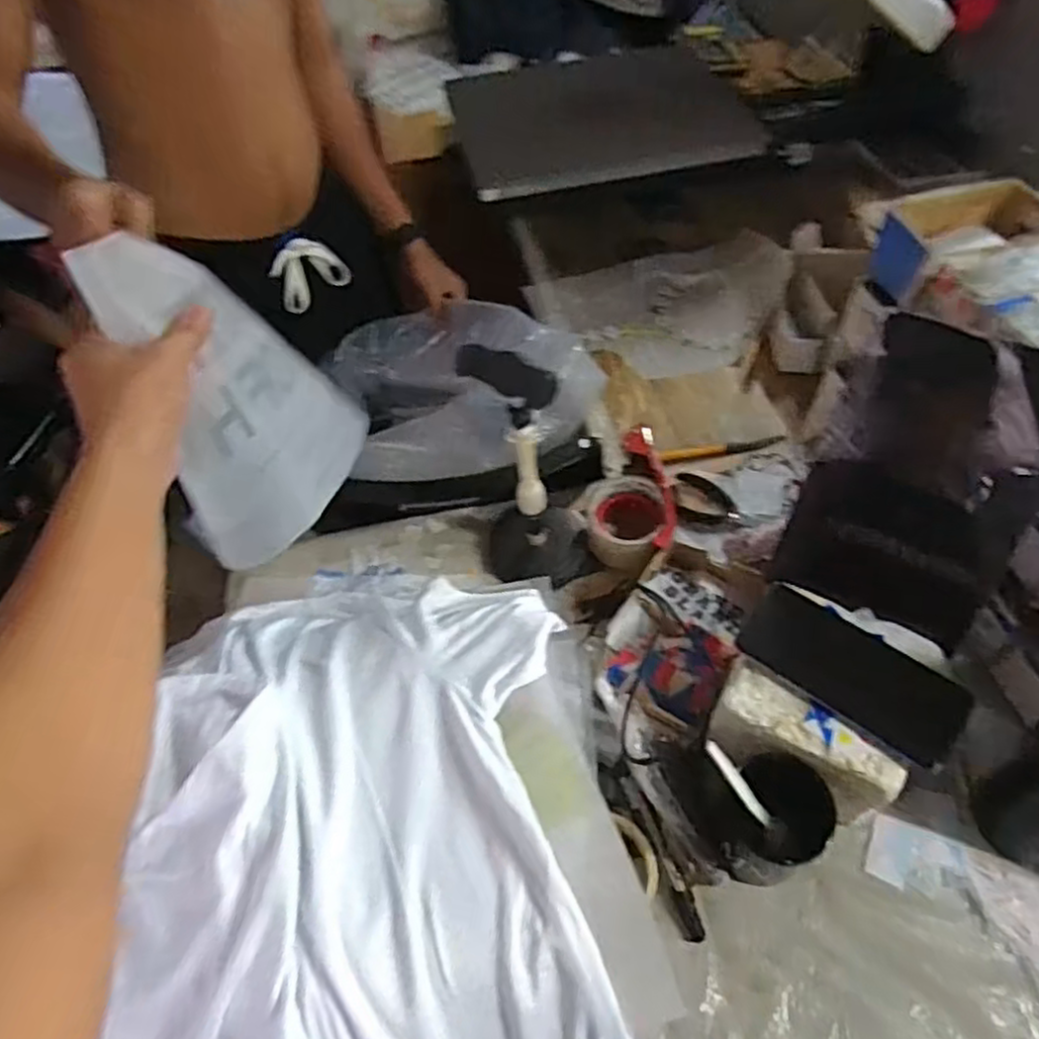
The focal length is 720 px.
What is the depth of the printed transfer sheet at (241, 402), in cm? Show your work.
Endpoints: (116, 232), (277, 556)
Actual span ≈ 28.1 cm
Span in pixels = √((277 - 116)² + (556 - 232)²) = 362 px
Depth = focal length × actual span / span in pixels = 720 × 28.1 / 362 = 55.9 cm
